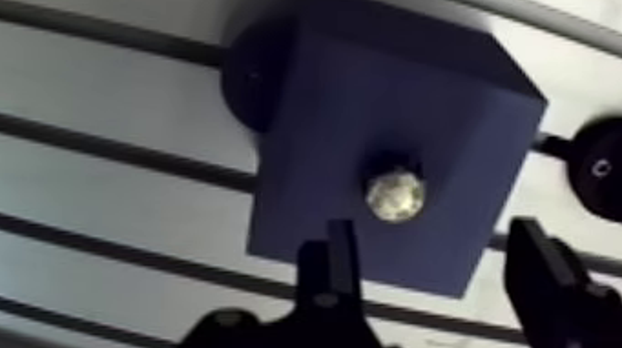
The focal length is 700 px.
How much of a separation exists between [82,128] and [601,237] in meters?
0.233

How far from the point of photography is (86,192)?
0.955 feet

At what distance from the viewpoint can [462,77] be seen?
195 mm

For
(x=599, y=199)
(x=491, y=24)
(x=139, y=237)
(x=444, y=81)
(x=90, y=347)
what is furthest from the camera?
(x=90, y=347)

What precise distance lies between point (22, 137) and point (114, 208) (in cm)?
5.0

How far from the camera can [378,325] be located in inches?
12.76

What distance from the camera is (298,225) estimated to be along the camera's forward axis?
0.217m

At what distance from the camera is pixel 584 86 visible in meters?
0.268

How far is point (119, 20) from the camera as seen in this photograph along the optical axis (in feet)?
0.841

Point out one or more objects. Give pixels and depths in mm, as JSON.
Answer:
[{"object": "blue block", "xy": [345, 101], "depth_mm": 197}]

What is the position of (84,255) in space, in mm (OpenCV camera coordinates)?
(-103, 37, 306)

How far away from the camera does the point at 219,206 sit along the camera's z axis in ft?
0.966

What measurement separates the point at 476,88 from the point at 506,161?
2.6 cm

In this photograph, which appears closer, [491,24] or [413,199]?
[413,199]

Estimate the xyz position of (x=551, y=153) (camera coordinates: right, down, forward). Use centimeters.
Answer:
(10.2, -0.9, 28.5)

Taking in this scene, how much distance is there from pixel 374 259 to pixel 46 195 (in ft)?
0.504

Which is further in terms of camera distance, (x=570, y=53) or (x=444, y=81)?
(x=570, y=53)

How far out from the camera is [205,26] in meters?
0.258
